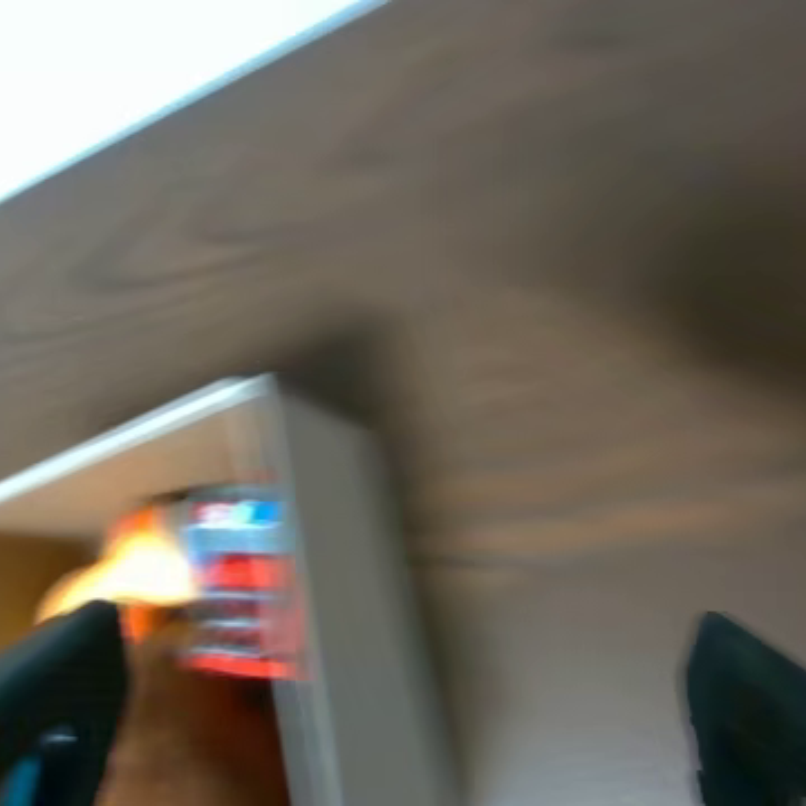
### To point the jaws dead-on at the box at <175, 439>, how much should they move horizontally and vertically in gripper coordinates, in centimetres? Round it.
It's 9 centimetres to the left and 7 centimetres down.

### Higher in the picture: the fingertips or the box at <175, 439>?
In the picture, the box at <175, 439> appears higher than the fingertips.

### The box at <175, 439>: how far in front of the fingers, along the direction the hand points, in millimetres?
Around 191 millimetres forward.

